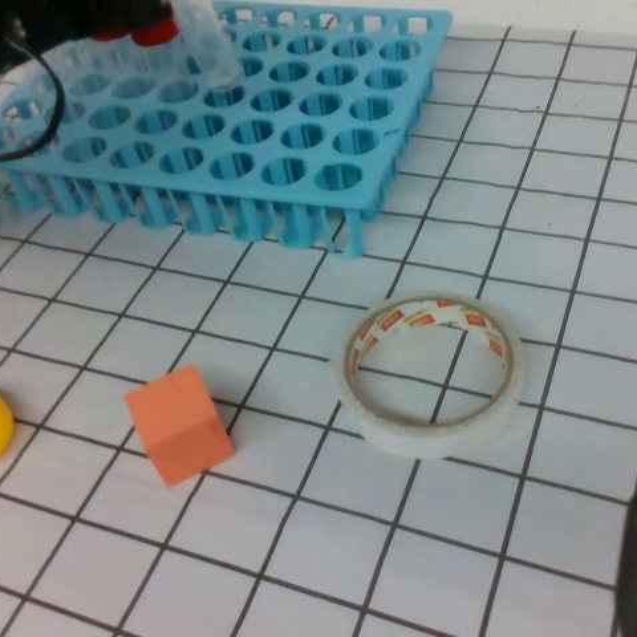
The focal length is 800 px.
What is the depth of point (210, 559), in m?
0.360
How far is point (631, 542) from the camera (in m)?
0.111
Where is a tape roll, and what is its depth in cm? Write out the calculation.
Location: (402, 437)
Edge pixels: (340, 390), (525, 362)
Apparent span = sqrt((525 - 340)**2 + (390 - 362)**2) = 187 px
True span ~ 9.2 cm
Depth = focal length * true span / apparent span = 800 * 9.2 / 187 = 39.4 cm
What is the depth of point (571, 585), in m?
0.336
